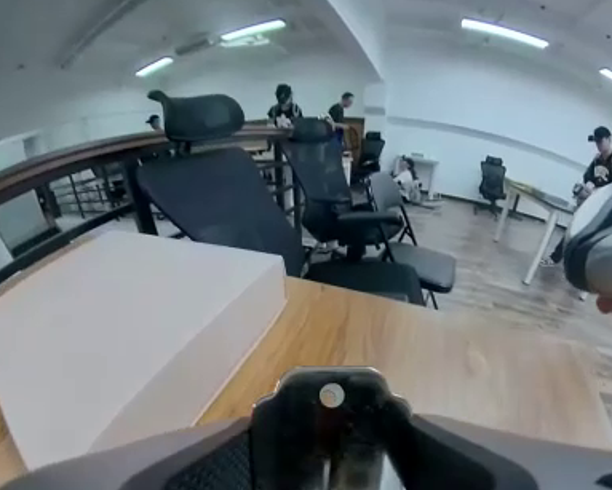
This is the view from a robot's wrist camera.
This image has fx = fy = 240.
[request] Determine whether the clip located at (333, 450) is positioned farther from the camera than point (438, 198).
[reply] No.
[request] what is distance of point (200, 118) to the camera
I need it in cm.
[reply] Approximately 67.4 cm.
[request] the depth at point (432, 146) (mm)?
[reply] Approximately 4464 mm.
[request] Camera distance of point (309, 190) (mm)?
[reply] Approximately 1604 mm.
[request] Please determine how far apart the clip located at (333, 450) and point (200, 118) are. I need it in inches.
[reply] Approximately 32.2 in.
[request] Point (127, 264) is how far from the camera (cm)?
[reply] Approximately 25.1 cm.
